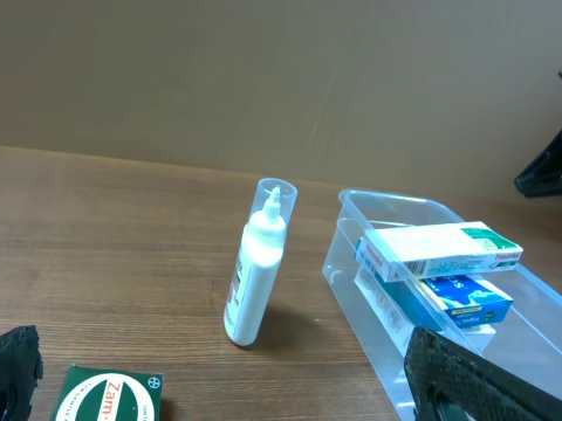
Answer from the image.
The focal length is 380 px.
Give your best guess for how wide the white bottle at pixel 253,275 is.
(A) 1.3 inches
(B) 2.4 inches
(A)
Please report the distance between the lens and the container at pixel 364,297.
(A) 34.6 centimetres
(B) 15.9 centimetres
(A)
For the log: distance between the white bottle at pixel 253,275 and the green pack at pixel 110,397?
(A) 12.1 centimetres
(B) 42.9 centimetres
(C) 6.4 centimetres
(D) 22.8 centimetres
(A)
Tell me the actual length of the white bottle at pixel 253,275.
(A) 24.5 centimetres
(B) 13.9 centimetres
(B)
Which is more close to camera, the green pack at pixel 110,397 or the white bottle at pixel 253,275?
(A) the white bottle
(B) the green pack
(B)
